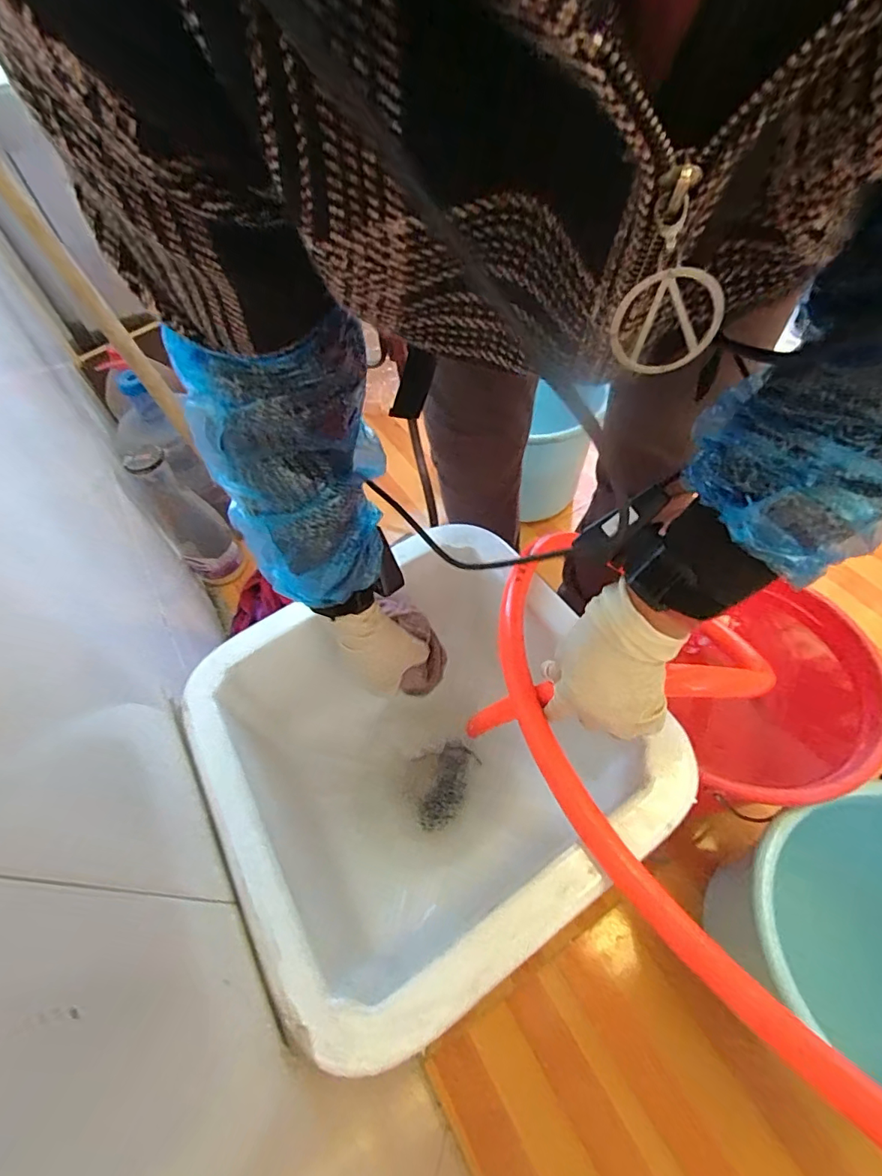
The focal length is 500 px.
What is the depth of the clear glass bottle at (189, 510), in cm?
97.4
